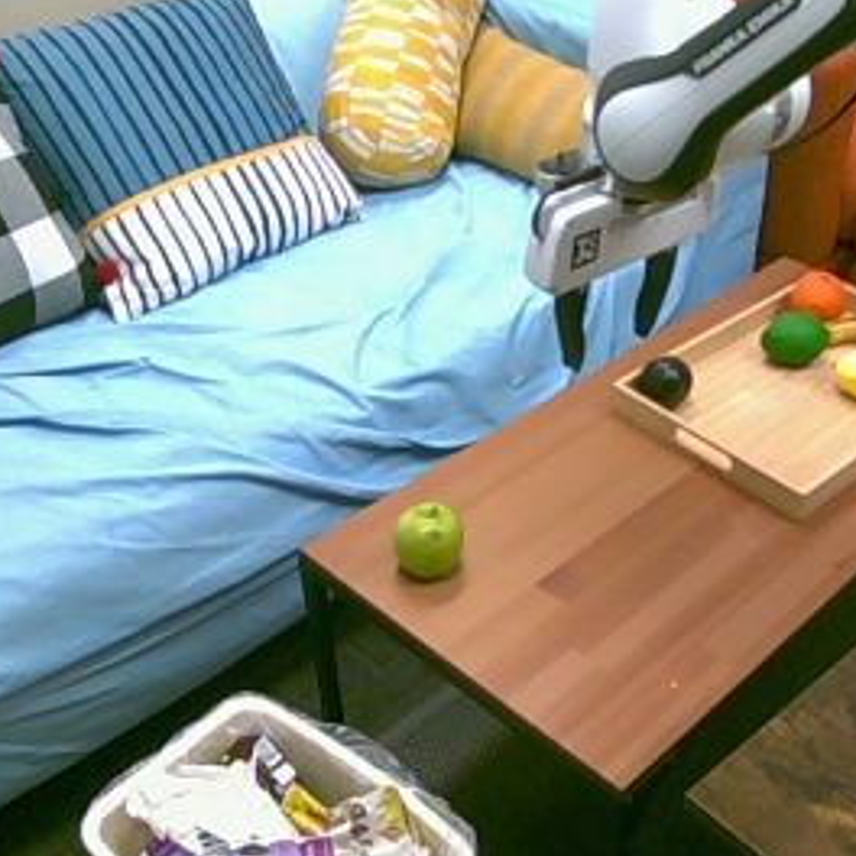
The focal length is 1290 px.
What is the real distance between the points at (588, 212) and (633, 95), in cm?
16.5
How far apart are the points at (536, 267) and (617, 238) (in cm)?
7.5
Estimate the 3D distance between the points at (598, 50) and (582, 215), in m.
0.13
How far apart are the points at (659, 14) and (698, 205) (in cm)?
21.6
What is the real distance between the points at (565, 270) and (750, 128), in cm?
20.3
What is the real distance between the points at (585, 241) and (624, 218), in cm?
4.5
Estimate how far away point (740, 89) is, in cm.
82.7
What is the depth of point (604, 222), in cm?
105.0
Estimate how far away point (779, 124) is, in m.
0.94
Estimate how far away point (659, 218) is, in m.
1.09
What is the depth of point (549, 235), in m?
1.02
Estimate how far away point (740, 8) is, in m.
0.81
